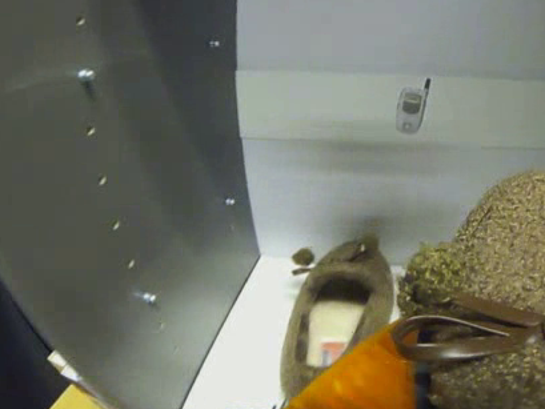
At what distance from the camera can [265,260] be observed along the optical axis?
0.48 meters

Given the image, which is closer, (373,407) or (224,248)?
(373,407)

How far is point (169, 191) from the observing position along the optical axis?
31.1 cm

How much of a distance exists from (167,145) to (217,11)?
0.445 ft

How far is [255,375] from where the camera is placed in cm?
33.2

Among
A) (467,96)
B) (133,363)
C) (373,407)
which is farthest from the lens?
(467,96)

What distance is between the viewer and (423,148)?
1.205 feet

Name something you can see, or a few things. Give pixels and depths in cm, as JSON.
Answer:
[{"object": "cabinet floor", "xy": [239, 364], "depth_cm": 34.5}]

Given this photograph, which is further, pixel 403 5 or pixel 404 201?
pixel 404 201

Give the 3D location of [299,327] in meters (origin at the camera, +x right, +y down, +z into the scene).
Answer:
(0.012, 0.100, 0.304)

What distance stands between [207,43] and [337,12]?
0.374ft

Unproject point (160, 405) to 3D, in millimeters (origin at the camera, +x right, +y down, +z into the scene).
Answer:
(-99, 167, 281)

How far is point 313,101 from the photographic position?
376 millimetres

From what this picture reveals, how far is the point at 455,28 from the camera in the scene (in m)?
0.31

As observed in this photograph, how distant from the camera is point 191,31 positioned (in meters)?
0.30

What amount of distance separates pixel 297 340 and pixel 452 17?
12.18 inches

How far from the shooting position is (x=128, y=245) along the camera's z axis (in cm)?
26.7

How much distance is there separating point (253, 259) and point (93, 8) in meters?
0.34
